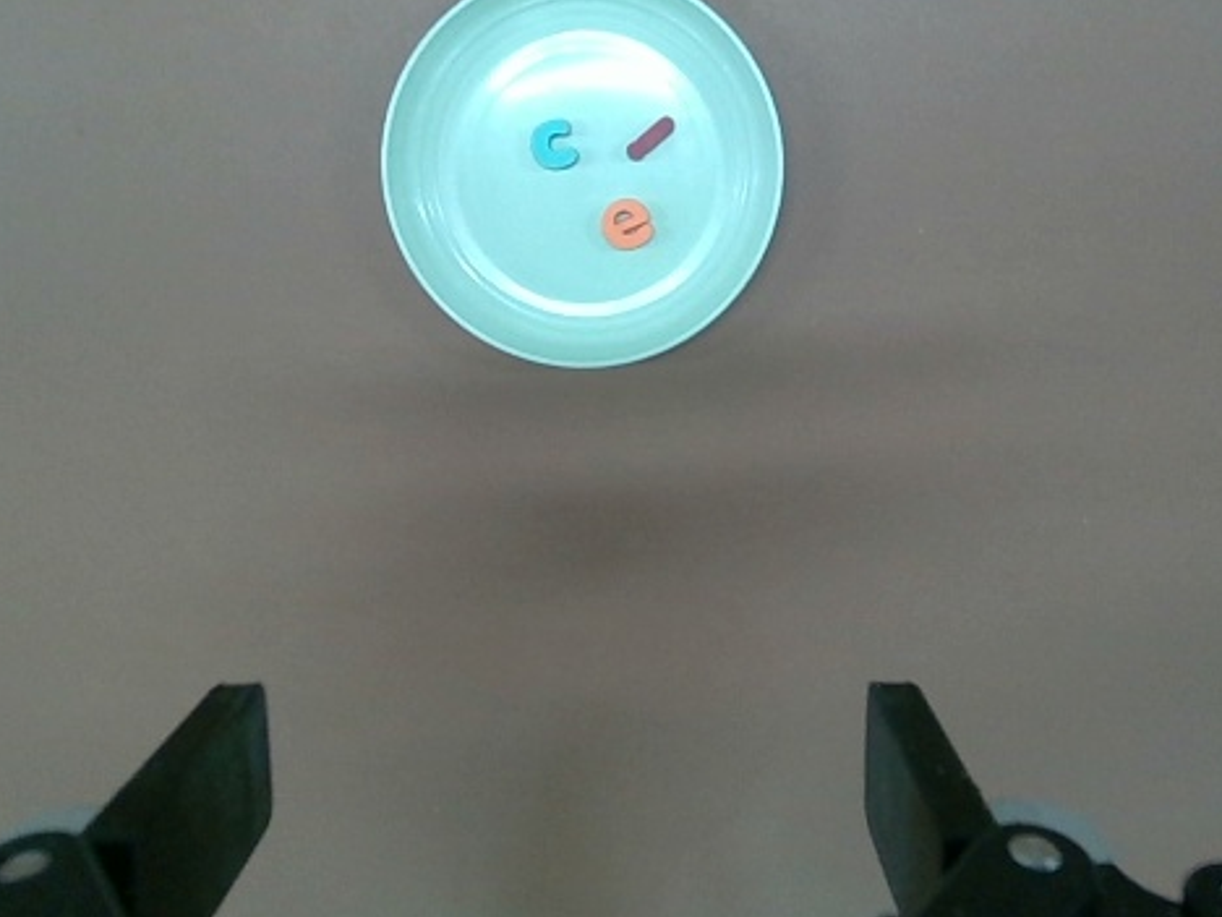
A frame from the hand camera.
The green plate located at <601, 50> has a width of 19.6 cm.
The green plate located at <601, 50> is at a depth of 50.6 cm.
